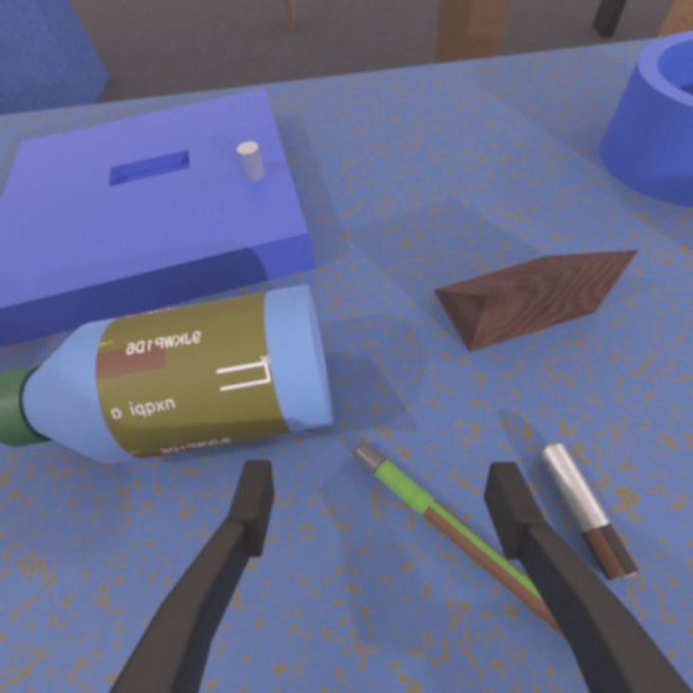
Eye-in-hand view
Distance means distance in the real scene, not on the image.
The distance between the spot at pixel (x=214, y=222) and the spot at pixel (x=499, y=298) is 14.7 centimeters.
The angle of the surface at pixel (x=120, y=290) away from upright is 0 deg.
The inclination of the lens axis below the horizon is 57 deg.
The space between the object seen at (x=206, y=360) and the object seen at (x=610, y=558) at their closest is 7.9 centimeters.
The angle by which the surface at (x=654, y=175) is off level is 90 deg.
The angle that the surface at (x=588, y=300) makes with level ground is 90 deg.
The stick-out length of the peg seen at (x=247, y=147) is 1.6 centimeters.
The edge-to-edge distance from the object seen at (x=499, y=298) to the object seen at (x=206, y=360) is 6.2 centimeters.
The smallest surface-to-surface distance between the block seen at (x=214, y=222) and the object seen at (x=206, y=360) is 3.7 centimeters.
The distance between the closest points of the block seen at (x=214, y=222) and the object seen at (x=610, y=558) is 14.1 centimeters.
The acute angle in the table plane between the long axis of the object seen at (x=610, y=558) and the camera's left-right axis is 74 deg.
